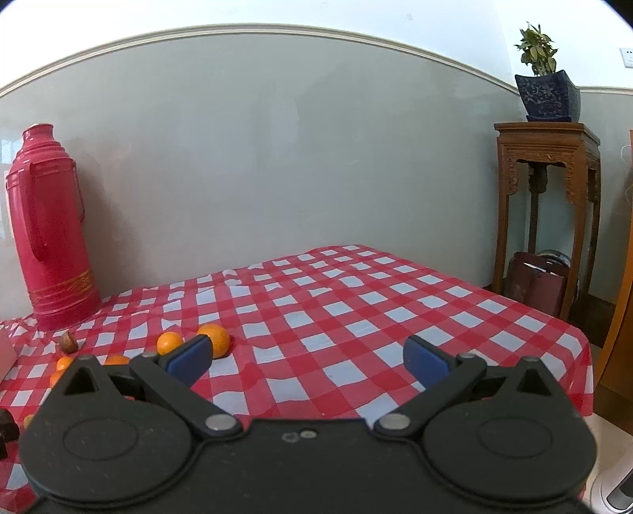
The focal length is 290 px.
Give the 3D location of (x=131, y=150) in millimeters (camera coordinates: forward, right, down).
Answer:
(481, -358, -237)

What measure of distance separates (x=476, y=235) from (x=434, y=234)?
0.718 feet

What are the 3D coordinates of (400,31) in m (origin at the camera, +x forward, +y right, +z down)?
(0.633, 0.271, -0.704)

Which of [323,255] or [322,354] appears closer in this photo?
[322,354]

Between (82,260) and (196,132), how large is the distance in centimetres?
33.5

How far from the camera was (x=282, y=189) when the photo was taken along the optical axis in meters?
0.624

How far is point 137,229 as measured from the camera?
1.727 ft

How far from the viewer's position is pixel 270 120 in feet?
1.882

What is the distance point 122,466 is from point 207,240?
0.587 metres

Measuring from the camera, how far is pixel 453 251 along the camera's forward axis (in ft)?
2.851

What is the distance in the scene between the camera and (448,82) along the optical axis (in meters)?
0.722

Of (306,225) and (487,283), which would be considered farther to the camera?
(487,283)

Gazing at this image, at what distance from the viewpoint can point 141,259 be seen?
54.1 centimetres

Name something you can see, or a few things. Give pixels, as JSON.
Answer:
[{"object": "carved wooden stand", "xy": [575, 178]}, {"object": "dark blue plant pot", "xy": [548, 97]}]

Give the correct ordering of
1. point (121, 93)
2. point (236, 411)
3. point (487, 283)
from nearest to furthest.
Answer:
point (236, 411), point (121, 93), point (487, 283)

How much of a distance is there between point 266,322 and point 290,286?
12.1cm

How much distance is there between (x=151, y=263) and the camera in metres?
0.552

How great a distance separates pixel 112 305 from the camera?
1.504 feet
